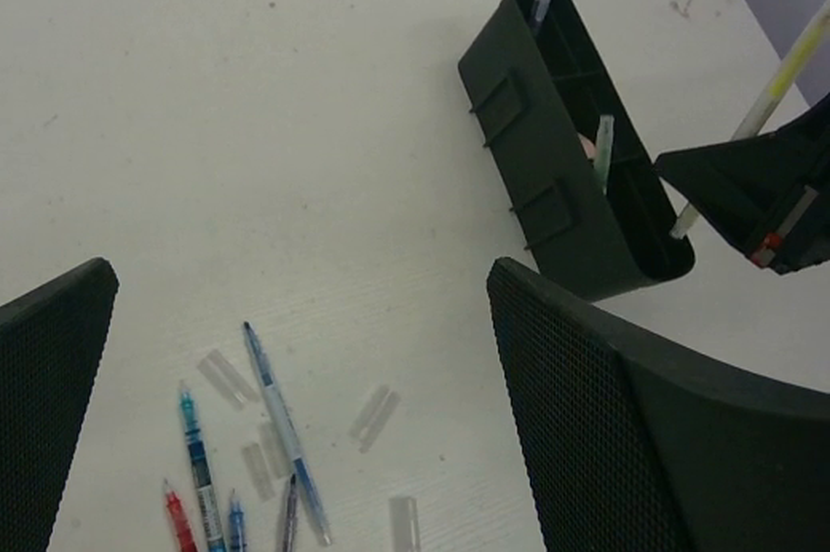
(1) Along the direction of approach, how far does the red pen @ (185, 541) lie ahead of the tips in centimetres? Number only.
Solution: 1
(2) What lateral offset separates the red pen @ (185, 541) from the gripper's fingertips in centimetres?
Solution: left: 8
(3) How much space is there between your fingertips and the thin blue pen @ (240, 541) in centimetres? Number only.
Solution: 28
